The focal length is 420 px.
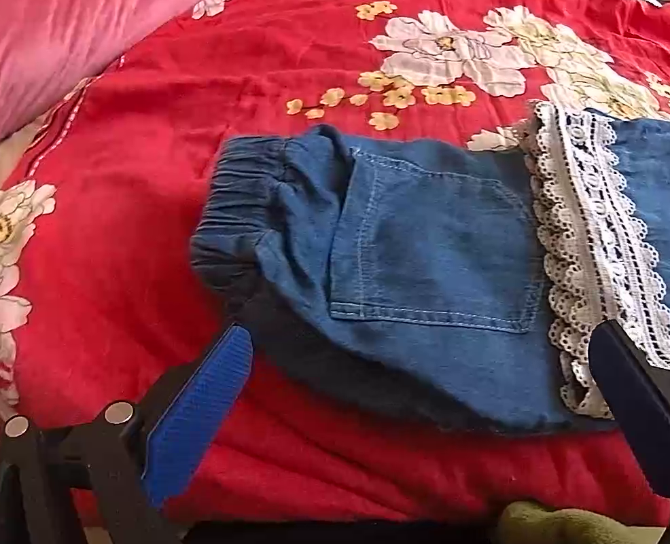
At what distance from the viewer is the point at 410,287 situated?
7.41 inches

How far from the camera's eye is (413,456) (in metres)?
0.172

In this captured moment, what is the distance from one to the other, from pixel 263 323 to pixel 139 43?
461 mm

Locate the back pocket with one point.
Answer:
(439, 247)

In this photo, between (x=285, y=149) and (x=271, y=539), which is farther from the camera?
(x=285, y=149)

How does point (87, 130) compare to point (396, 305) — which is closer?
point (396, 305)

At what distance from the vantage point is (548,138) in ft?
0.745

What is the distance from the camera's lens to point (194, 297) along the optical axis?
0.700 ft

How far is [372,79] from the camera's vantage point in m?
0.327

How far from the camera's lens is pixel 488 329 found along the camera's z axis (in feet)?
0.601

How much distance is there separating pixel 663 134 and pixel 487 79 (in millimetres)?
162

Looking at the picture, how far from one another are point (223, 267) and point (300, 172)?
0.059 meters

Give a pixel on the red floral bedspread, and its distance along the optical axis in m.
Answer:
[255,64], 0.347 m

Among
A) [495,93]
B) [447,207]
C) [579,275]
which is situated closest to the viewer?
[579,275]

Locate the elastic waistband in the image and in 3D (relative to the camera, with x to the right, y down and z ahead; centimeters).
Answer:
(242, 201), at (-4.4, -3.2, 19.1)

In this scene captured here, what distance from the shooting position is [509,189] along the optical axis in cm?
22.7

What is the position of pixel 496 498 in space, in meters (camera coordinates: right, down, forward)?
(0.068, 0.108, 0.164)

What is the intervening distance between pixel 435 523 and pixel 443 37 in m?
0.421

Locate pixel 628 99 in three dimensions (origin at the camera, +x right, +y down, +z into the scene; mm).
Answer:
(289, -167, 315)

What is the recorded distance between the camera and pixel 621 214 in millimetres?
202
